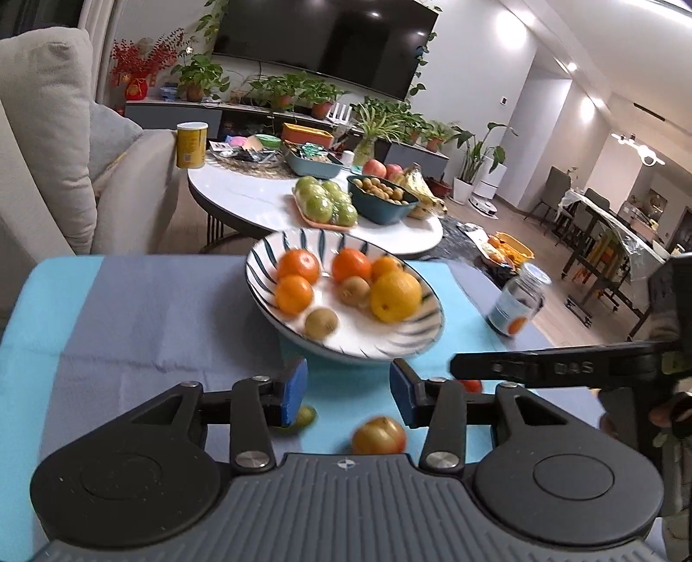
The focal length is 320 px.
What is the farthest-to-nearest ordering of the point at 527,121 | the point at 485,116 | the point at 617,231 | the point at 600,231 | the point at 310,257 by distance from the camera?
1. the point at 527,121
2. the point at 485,116
3. the point at 600,231
4. the point at 617,231
5. the point at 310,257

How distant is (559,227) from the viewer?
3.846 metres

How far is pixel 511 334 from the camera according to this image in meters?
0.359

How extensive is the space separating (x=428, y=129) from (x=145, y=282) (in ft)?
9.413

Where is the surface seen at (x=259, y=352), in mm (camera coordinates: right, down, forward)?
(-65, 47, 235)

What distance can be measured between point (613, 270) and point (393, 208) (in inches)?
102.97

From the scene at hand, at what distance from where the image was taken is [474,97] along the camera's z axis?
8.843 ft

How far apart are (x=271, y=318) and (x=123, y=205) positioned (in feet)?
1.561

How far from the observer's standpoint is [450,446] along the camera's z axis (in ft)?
0.210

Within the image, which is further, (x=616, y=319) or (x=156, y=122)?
(x=616, y=319)

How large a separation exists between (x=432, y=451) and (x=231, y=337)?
20.3cm

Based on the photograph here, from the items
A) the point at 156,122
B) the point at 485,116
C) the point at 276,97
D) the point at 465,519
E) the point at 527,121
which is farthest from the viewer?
the point at 527,121

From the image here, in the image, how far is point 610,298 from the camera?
8.206 ft

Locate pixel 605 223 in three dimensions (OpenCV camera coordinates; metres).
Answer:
(2.115, -0.544, 1.981)

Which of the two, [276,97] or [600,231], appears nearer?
[276,97]

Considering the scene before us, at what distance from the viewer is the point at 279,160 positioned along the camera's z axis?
937 mm

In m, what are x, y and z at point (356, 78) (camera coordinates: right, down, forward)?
(0.083, -1.672, 2.182)

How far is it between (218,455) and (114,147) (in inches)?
23.71

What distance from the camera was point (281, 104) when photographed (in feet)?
6.549

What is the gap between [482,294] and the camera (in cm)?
43.1

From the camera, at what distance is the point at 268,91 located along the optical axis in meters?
1.950

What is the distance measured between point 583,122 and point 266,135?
5041mm

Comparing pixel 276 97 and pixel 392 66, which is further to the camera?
pixel 392 66
